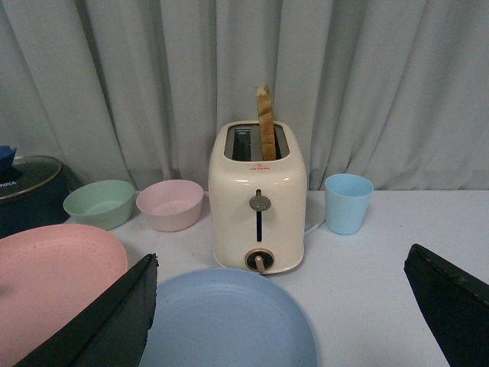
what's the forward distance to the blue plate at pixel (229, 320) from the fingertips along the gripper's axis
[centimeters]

16 centimeters

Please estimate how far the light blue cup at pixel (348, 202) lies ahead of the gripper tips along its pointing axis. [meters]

0.31 meters

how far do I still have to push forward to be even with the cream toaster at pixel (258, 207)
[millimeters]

209 millimeters

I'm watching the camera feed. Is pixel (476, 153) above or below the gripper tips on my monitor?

above

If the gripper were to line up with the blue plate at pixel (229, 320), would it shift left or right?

left

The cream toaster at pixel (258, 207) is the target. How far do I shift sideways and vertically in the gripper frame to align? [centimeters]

right by 1 centimeter, then down by 12 centimeters

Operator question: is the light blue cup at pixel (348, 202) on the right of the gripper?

yes

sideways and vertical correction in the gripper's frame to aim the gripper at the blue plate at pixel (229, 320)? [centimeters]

left by 3 centimeters, then down by 25 centimeters

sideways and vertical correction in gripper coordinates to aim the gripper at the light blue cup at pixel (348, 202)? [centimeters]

right by 15 centimeters, then down by 18 centimeters

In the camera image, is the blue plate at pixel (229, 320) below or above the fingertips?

below

